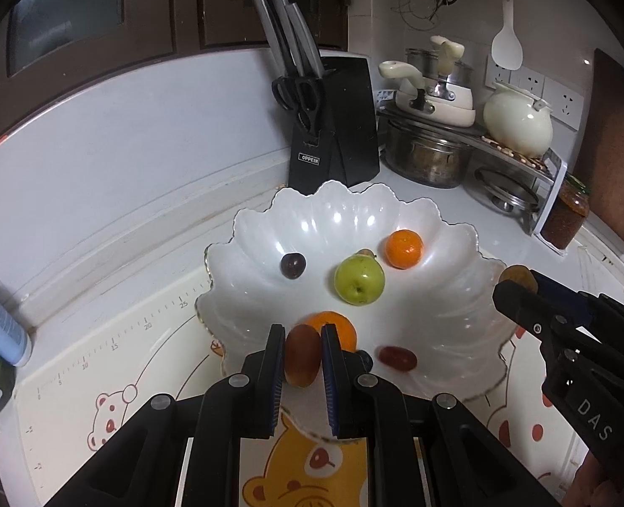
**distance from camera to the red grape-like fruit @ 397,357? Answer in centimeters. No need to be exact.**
Approx. 20 cm.

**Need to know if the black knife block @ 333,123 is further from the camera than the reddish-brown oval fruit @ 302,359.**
Yes.

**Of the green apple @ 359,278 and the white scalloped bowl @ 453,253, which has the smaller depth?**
The green apple.

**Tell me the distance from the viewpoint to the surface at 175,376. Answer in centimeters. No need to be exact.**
Approx. 20 cm.

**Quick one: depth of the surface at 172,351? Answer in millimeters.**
Approx. 215 mm.

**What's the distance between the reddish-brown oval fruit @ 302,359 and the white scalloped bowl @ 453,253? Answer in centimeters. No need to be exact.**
Approx. 24 cm.

